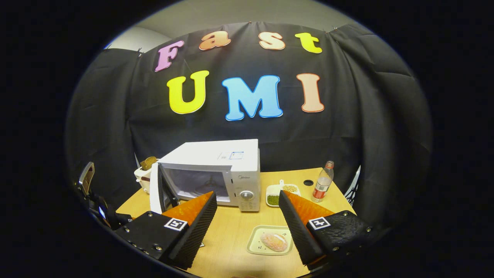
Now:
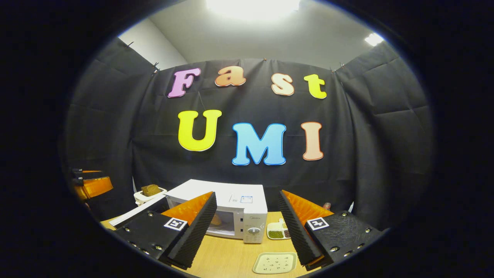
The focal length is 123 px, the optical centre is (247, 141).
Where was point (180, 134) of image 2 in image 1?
[171, 100]
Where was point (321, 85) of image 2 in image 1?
[315, 42]
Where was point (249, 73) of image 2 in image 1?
[233, 35]
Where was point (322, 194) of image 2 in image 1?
[326, 151]
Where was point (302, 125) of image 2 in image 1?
[298, 76]
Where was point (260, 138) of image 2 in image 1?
[252, 90]
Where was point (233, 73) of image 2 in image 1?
[217, 37]
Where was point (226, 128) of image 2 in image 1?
[215, 86]
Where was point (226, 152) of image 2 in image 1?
[219, 109]
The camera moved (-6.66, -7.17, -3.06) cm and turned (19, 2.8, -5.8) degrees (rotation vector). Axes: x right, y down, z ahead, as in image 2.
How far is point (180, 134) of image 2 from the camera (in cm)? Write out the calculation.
Match in image 1: (171, 100)
Lens distortion: too large to triangulate
Estimated depth ≈ 75.6 cm
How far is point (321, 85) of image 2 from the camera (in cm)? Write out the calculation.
Match in image 1: (315, 42)
Lens distortion: too large to triangulate
Estimated depth ≈ 84.4 cm
